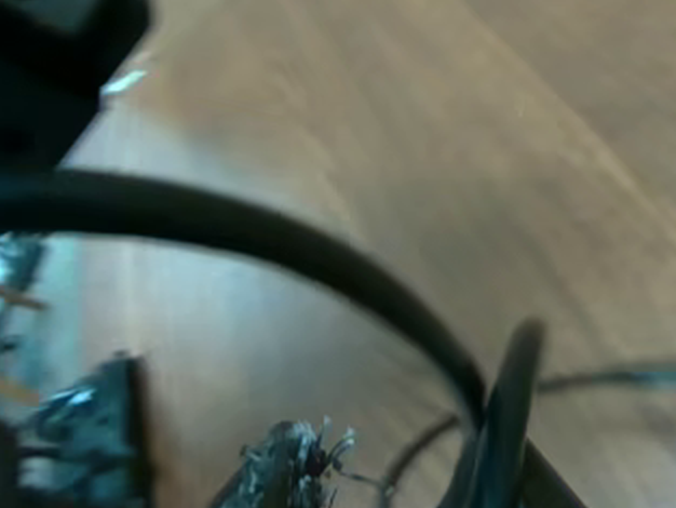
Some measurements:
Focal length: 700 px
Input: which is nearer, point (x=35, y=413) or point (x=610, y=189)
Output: point (x=610, y=189)
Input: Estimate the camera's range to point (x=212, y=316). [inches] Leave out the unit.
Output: 21.4
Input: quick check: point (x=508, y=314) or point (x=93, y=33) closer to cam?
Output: point (x=93, y=33)
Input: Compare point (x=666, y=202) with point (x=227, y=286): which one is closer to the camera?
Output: point (x=666, y=202)
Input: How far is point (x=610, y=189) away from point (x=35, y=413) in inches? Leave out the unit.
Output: 17.3
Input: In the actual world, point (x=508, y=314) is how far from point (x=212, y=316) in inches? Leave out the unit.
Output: 9.4
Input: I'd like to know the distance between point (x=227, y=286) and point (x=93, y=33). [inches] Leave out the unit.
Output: 17.1
